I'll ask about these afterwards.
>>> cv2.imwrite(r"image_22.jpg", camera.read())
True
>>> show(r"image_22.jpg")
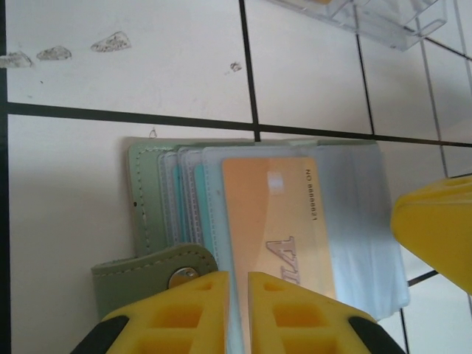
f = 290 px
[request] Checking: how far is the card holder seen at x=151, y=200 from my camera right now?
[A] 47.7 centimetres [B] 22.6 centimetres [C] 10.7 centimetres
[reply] C
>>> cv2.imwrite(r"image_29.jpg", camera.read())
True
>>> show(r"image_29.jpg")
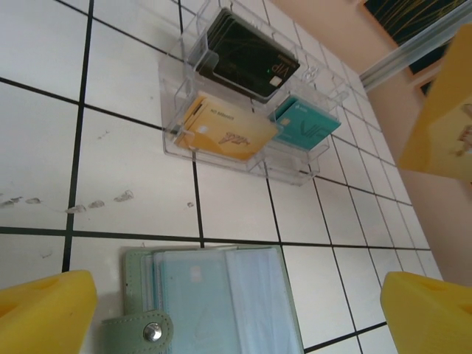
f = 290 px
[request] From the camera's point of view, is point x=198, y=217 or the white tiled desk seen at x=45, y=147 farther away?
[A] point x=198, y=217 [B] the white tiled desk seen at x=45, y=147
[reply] A
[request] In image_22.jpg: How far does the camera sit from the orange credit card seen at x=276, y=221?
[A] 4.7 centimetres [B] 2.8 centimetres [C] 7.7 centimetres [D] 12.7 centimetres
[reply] D
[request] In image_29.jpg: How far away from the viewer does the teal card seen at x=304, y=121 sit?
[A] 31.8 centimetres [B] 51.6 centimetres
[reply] A
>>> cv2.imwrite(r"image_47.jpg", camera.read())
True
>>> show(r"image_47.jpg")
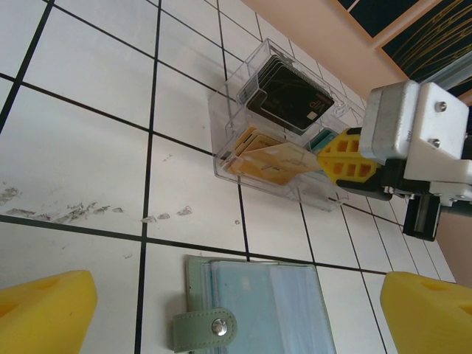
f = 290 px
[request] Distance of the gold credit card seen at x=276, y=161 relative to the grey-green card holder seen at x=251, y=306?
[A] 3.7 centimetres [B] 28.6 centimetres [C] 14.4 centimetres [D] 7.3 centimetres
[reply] C
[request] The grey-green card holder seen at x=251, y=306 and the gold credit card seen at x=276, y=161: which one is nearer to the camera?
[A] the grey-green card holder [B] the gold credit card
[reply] A
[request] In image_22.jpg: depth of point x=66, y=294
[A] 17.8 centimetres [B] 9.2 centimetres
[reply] B
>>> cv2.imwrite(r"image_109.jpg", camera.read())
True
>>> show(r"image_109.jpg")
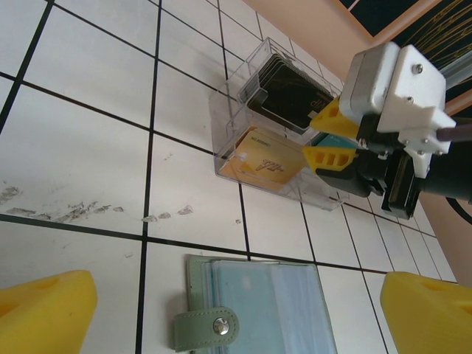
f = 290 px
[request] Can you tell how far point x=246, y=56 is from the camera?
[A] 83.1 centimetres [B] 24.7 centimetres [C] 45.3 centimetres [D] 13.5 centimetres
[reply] C
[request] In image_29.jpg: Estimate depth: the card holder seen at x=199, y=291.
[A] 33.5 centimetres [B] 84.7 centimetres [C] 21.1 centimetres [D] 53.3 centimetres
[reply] C
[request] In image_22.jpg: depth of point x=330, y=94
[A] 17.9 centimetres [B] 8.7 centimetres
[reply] A
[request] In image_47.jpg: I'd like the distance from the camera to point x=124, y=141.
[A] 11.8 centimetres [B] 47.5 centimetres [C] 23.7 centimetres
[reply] C
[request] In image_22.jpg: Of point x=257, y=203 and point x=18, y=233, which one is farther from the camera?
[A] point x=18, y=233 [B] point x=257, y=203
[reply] B
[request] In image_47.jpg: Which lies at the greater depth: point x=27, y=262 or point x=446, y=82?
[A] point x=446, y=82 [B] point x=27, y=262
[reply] A
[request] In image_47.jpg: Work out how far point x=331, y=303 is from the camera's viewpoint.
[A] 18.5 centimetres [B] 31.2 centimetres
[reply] B
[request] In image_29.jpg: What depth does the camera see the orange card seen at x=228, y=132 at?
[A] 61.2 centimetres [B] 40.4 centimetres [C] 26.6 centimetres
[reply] C
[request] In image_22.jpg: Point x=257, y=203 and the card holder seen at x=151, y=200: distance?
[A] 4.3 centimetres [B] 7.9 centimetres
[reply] A
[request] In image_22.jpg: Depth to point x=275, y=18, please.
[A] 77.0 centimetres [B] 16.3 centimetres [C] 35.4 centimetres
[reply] B
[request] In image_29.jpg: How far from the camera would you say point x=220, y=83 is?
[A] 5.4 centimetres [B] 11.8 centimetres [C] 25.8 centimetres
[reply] C
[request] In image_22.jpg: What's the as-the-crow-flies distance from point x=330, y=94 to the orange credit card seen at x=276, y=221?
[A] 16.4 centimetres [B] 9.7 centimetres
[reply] B
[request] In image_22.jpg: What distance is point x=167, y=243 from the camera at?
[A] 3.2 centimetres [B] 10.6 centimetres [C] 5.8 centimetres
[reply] B
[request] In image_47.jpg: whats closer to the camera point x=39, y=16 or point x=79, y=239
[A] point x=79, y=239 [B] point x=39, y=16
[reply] A
